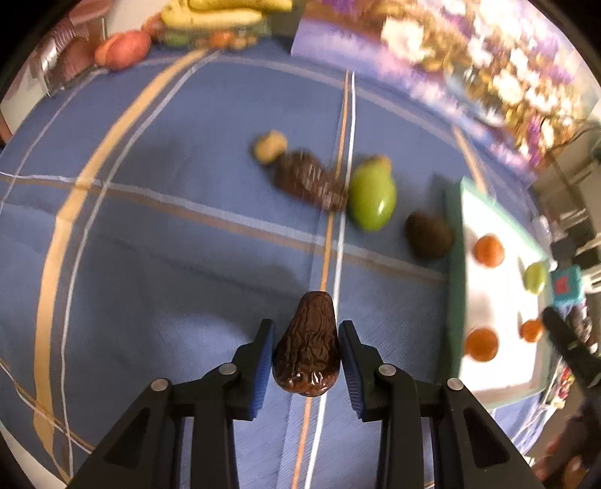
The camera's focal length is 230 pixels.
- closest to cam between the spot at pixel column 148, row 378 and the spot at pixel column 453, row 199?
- The spot at pixel column 148, row 378 sits closer.
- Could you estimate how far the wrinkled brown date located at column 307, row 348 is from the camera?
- 99 millimeters from the camera.
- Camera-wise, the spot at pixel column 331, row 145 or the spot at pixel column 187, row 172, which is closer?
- The spot at pixel column 187, row 172, it seems.
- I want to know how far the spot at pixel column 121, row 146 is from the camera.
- The camera is 139 millimeters from the spot at pixel column 121, row 146.
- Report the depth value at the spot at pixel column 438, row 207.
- It's roughly 203 millimeters from the lens.
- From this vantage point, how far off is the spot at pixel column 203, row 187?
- I'd estimate 149 millimeters.
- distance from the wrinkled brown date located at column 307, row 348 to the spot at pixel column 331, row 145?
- Around 172 millimeters.
